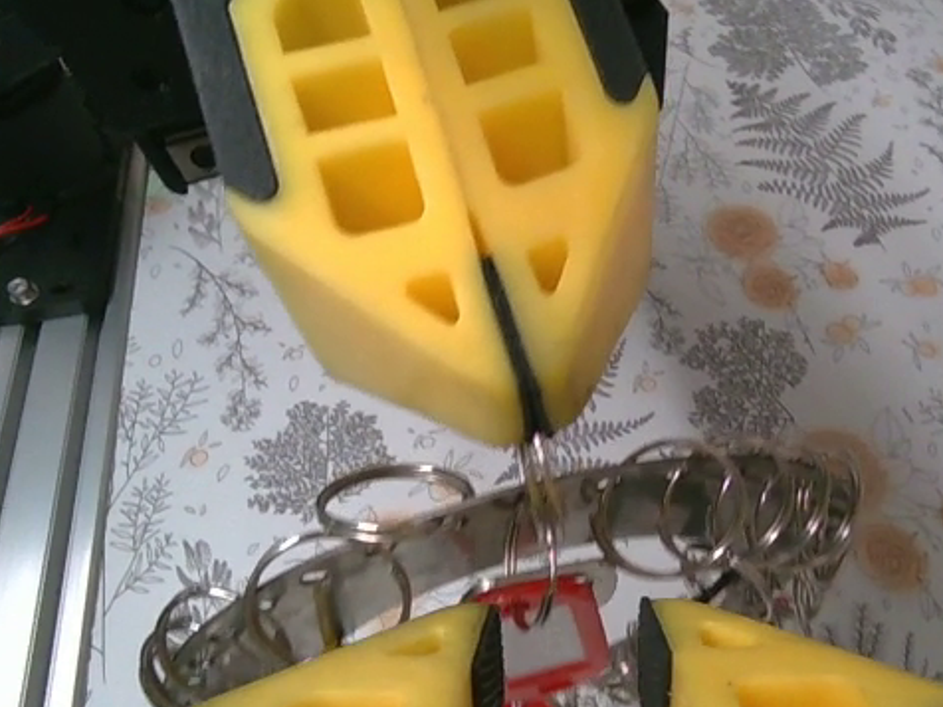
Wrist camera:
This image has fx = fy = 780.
- Starting from the current fingertip position, how should the arm move in the gripper frame to reach the metal strip located at 70,660? Answer in a sentence.
- The metal strip located at 70,660 is 18.5 cm to the left, 15.7 cm down and 14.2 cm forward.
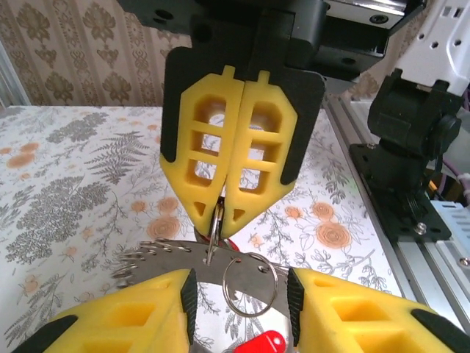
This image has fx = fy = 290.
- Starting from the current fingertip position, how should the arm move in the gripper frame to reach the red key tag located at 269,342? Answer in a sentence.
- The red key tag located at 269,342 is 2.4 cm to the right, 15.1 cm down and 8.1 cm forward.
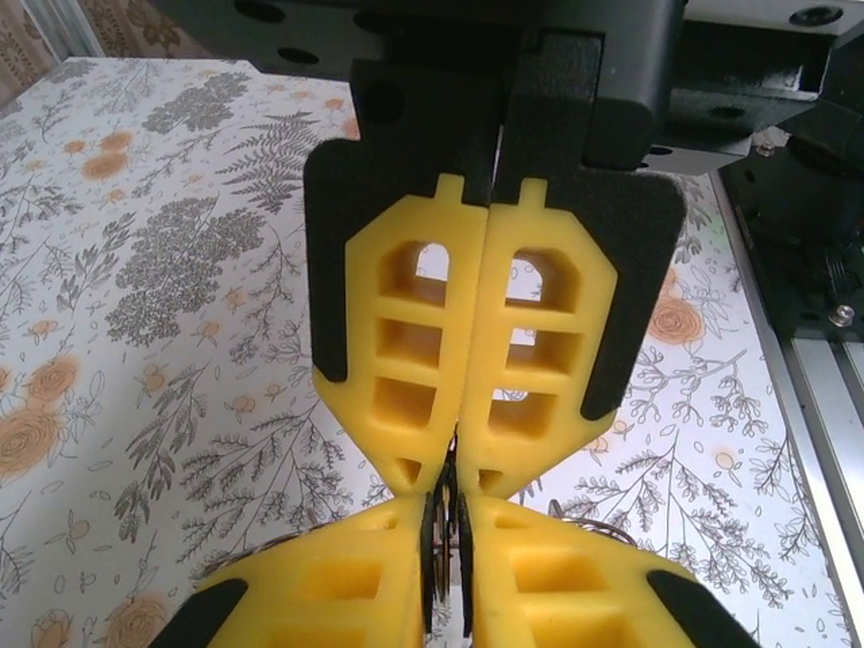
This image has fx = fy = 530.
- Starting from the current fingertip position, how should the arm move in the gripper frame to reach the metal strip located at 834,546? Answer in a sentence.
- The metal strip located at 834,546 is 18.8 cm to the right, 13.1 cm down and 10.9 cm forward.
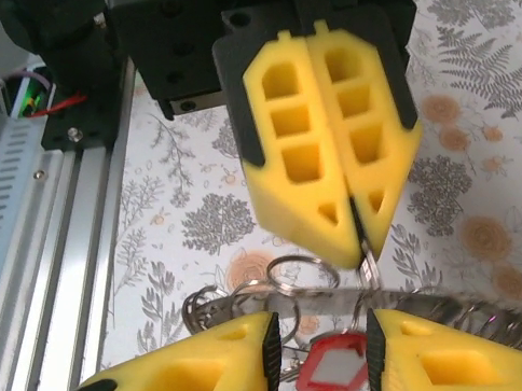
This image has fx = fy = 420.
- Starting from the current fingertip position, how should the arm move in the gripper frame to reach the red key tag located at 333,371? Answer in a sentence.
- The red key tag located at 333,371 is 0.3 cm to the right, 3.8 cm down and 2.1 cm forward.
